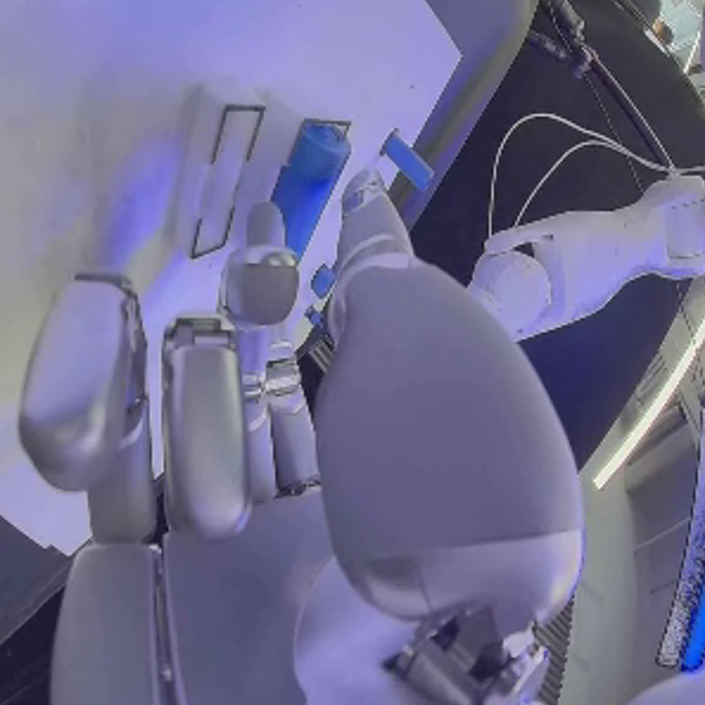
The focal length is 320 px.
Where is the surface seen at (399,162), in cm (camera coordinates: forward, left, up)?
(21.6, -3.6, 11.0)

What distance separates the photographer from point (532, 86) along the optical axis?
515 millimetres

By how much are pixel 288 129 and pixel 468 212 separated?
0.676 m

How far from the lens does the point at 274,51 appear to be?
3.64 inches

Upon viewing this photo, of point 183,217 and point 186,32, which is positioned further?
point 183,217

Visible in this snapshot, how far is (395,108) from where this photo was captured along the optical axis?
0.679 ft

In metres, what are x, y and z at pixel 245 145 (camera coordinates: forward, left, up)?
(0.101, 0.038, 0.059)

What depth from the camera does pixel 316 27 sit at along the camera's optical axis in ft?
0.328

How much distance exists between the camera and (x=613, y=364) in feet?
2.816

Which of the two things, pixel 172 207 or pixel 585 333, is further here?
pixel 585 333

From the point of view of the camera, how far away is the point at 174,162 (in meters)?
0.090

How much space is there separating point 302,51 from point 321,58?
0.047ft

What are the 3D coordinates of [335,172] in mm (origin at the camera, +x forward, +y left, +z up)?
(129, 7, 62)

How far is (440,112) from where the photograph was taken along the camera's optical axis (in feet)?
1.014

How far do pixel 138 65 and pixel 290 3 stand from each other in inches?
2.26

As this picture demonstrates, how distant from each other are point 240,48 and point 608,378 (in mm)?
1202

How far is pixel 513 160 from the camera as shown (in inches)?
23.21

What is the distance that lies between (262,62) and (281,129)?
22mm

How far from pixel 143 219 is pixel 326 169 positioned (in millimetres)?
75

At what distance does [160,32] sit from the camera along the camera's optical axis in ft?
0.186

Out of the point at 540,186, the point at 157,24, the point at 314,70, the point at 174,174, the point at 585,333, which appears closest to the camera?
the point at 157,24

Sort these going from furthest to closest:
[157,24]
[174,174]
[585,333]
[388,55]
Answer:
[585,333] → [388,55] → [174,174] → [157,24]
